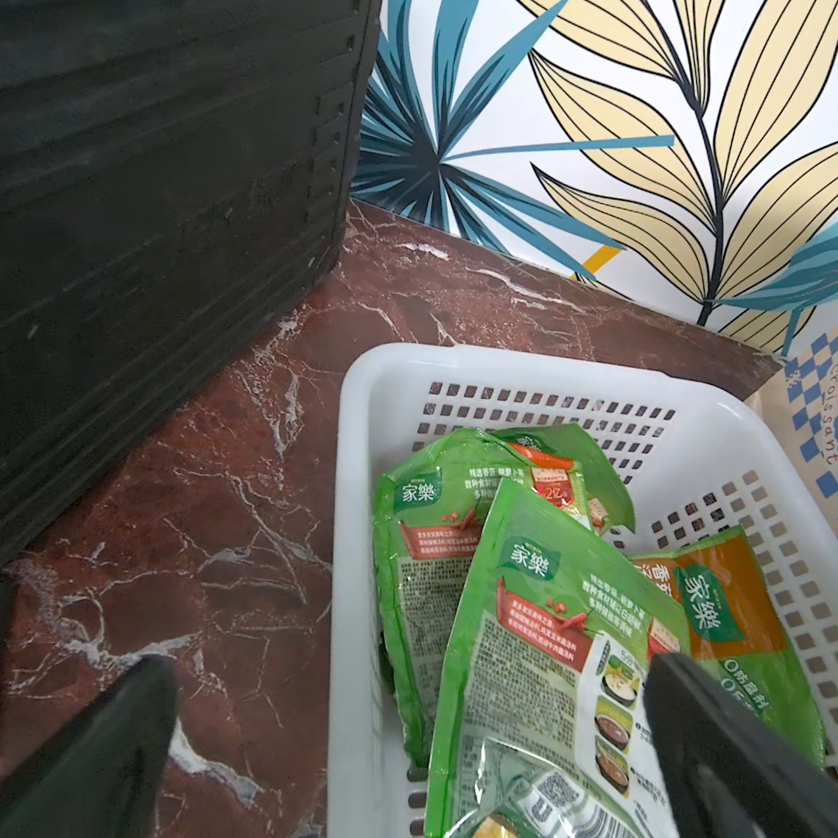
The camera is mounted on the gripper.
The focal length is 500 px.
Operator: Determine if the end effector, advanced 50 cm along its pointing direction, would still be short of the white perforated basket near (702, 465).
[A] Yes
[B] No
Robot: B
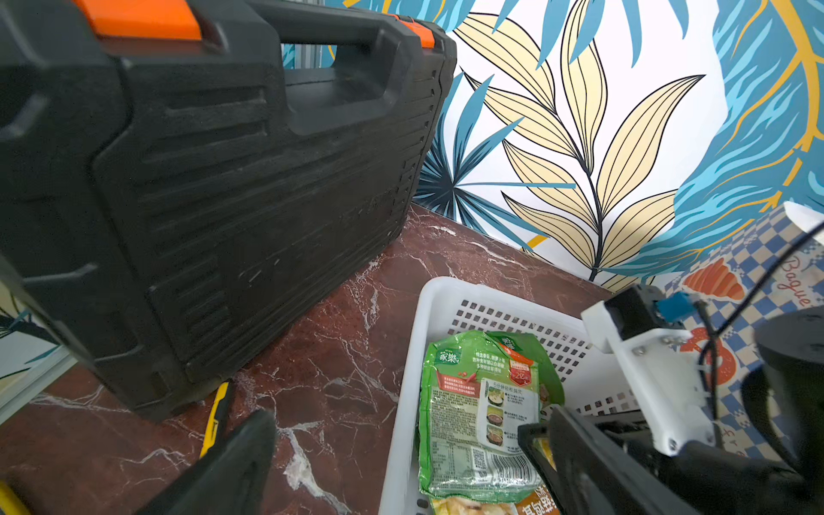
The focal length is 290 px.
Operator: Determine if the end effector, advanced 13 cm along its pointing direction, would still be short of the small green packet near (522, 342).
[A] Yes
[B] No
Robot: A
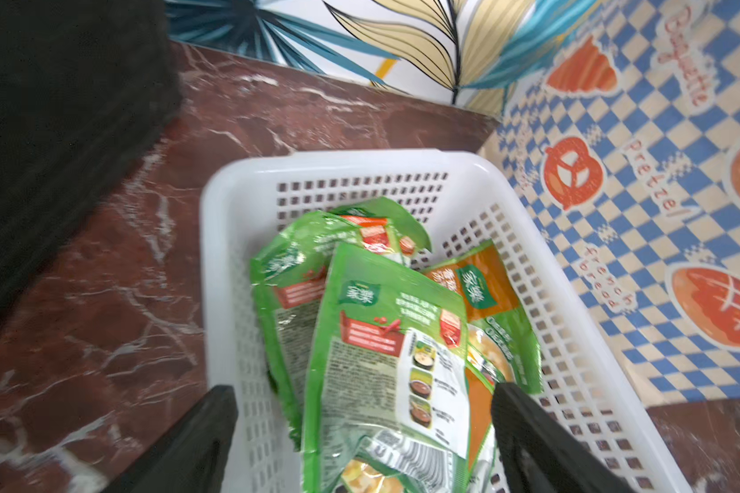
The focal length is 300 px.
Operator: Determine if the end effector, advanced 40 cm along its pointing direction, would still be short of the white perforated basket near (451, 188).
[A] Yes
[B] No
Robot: B
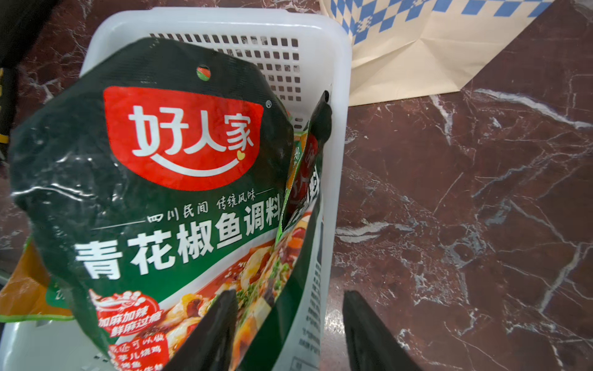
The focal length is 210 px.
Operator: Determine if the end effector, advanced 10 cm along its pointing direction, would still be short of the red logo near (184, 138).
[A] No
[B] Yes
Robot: A
